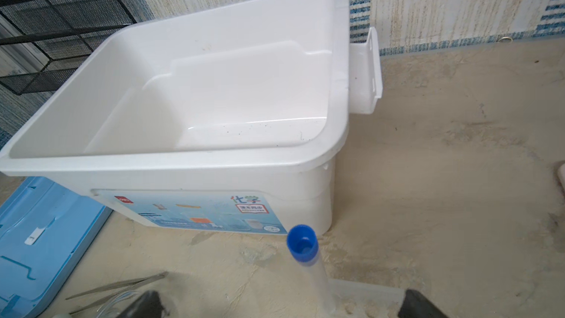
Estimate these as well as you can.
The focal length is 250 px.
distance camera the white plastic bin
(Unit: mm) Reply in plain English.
From the look of it, the white plastic bin is 455 mm from the camera.
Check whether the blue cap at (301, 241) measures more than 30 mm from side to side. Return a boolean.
False
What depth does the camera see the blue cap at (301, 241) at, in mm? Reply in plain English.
The camera's distance to the blue cap at (301, 241) comes out to 131 mm.
